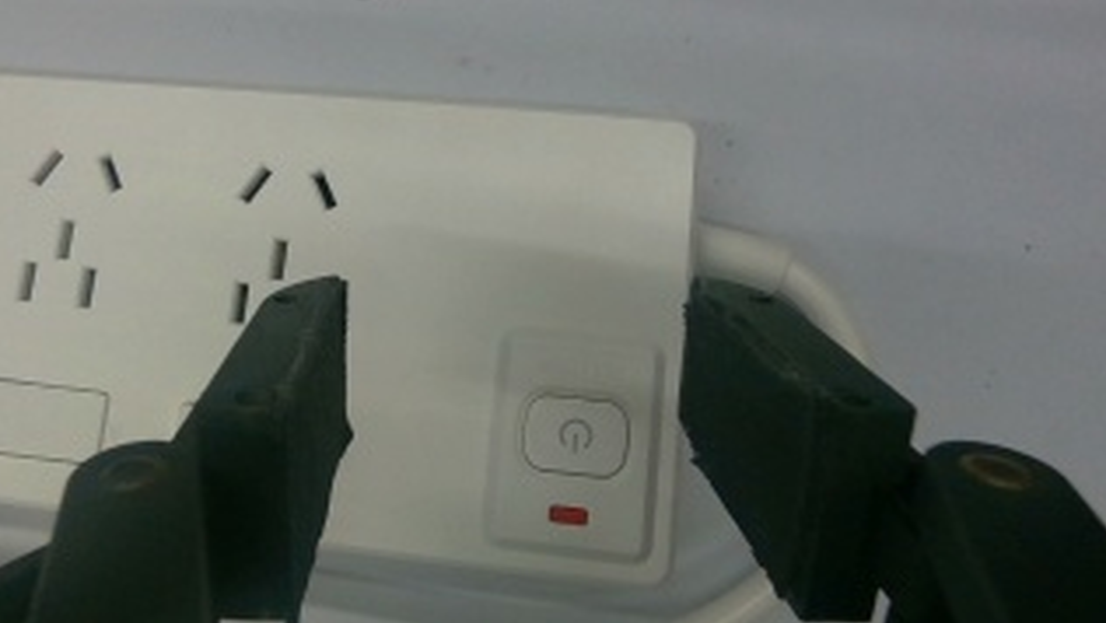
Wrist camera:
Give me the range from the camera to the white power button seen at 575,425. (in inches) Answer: 5.2 in
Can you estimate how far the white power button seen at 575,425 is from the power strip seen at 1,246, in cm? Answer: 11.6 cm
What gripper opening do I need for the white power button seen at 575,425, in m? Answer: 0.013 m
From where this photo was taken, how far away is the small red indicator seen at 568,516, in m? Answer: 0.129 m
